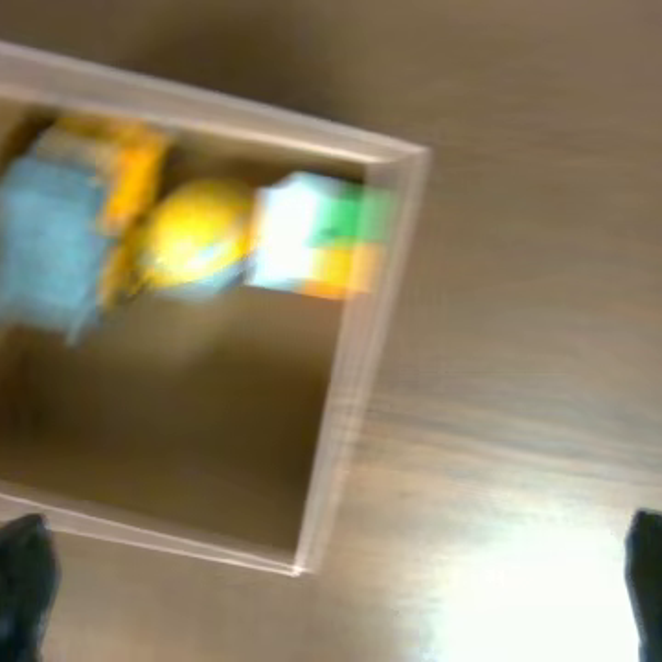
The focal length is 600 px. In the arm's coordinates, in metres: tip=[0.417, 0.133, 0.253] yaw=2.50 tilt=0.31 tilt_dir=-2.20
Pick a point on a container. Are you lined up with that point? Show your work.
Container: at (160, 433)
Going straight down, the gripper lands at: (329, 337)
Offset right in the image ≈ -0.102 m
Offset up in the image ≈ -0.059 m
Image right, in the arm's axes = (cos(yaw), sin(yaw)) = (cos(2.50), sin(2.50)) = (-0.801, 0.598)
Image up, in the arm's axes = (-sin(yaw), cos(yaw)) = (-0.598, -0.801)
Move = offset right × image right + offset up × image up = -0.102 × (-0.801, 0.598) + (-0.059) × (-0.598, -0.801) = (0.117, -0.014) m
New position = tip + move = (0.417, 0.133) + (0.117, -0.014) = (0.534, 0.119) m
Length of the move = √(0.117² + (-0.014)²) = 0.118 m
Lined up (within 0.02 m)? 0.118 ≥ 0.02, so no
